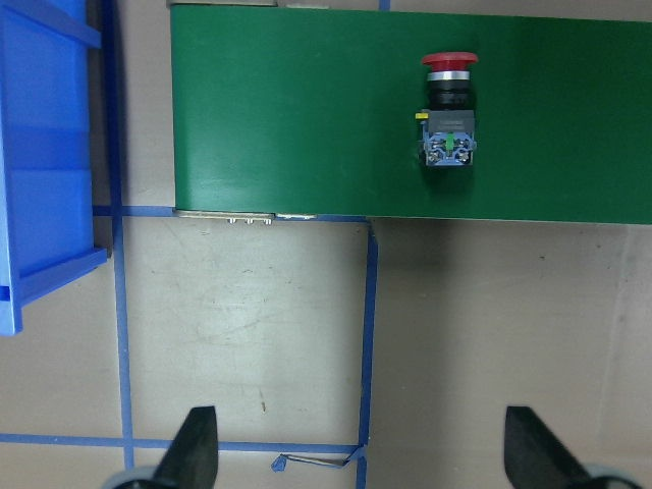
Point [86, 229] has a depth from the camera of 42 centimetres.
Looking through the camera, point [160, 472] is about 11 centimetres away.
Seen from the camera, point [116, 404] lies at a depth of 48 centimetres.
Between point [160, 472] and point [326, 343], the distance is 36 centimetres.
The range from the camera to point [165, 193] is 44 centimetres.
